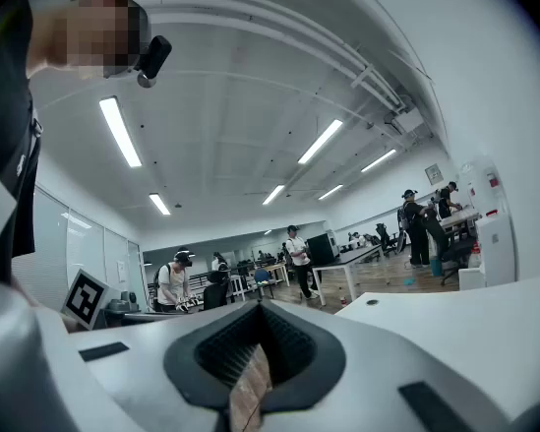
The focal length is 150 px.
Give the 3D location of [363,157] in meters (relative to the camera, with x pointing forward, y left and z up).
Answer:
(4.260, -3.024, 1.899)

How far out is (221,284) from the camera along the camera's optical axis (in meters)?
1.53

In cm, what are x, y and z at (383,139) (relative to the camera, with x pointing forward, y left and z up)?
(356.8, -333.4, 228.8)

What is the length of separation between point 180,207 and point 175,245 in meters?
1.64

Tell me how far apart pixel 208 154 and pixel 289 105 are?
6.705 feet

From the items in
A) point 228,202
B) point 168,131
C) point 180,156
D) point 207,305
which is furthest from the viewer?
point 228,202

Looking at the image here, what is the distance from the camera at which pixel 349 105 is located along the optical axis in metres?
2.50

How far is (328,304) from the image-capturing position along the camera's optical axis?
2348 millimetres

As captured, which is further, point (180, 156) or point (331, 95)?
point (180, 156)

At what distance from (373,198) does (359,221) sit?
1114 millimetres

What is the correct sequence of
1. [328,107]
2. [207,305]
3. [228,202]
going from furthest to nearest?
[228,202] > [328,107] > [207,305]

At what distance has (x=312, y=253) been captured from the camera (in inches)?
99.21

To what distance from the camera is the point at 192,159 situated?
310.8cm

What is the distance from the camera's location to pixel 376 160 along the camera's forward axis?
385.7cm

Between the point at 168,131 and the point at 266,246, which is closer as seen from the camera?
the point at 168,131

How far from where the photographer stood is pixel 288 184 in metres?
5.07

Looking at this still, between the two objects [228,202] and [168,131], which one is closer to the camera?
[168,131]

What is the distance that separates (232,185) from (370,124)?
3.87 metres

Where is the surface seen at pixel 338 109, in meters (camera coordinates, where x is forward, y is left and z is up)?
(2.616, -1.444, 2.222)

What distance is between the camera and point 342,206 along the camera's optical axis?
6244mm

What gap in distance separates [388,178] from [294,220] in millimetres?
3883

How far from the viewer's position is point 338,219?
6.41 m

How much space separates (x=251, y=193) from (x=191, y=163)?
2.23m
